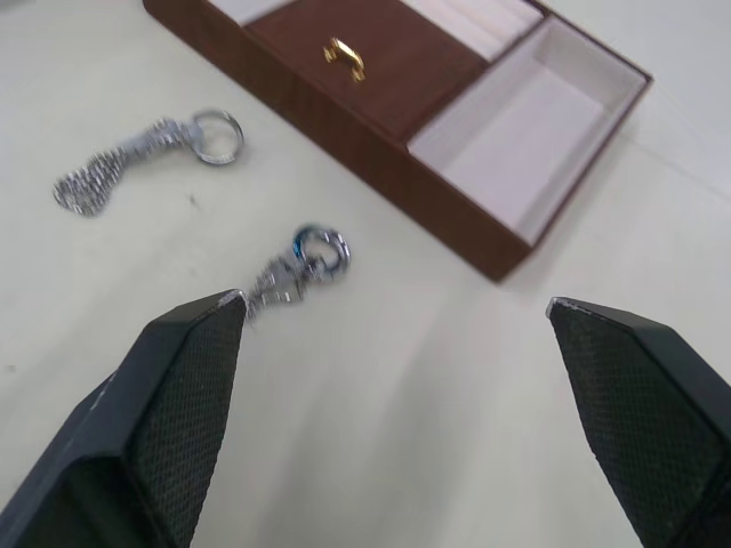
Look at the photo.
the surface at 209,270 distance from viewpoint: 156 mm
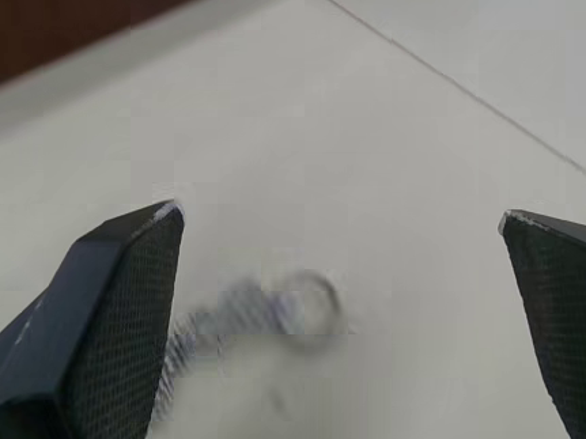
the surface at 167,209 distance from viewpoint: 96 mm
